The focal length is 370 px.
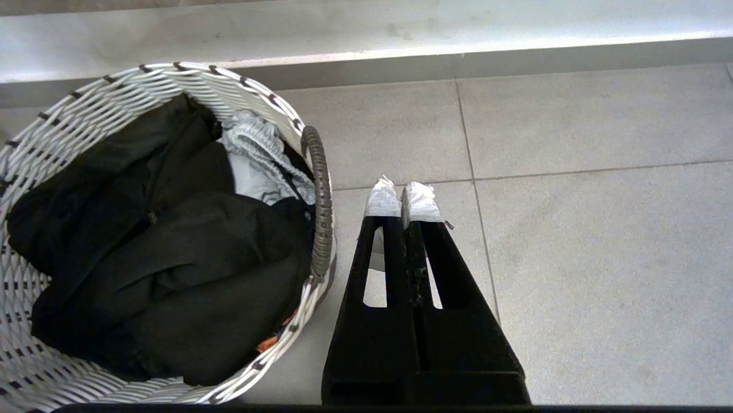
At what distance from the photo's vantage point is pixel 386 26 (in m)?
0.754

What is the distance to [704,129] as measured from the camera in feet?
2.571

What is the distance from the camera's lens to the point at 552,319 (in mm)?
682

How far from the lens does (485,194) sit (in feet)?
2.513

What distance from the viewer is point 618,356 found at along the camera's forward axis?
2.157 feet

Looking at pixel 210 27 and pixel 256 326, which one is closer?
pixel 256 326

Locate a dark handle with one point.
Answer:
[320, 201]

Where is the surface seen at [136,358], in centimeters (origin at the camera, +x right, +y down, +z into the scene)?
(-24.7, 16.0, 39.0)

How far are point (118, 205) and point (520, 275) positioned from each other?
2.172 ft

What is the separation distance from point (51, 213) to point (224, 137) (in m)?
0.218

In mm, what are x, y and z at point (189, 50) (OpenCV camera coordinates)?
(-389, -345, 804)

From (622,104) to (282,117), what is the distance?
2.563 ft

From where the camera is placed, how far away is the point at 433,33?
77.1cm

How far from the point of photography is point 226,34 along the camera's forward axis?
0.764 m

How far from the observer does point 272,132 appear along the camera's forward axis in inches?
18.91

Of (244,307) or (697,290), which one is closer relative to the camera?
(244,307)

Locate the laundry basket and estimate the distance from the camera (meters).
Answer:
(172, 74), 0.442 meters

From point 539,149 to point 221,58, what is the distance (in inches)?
28.71

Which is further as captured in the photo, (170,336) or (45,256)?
(45,256)
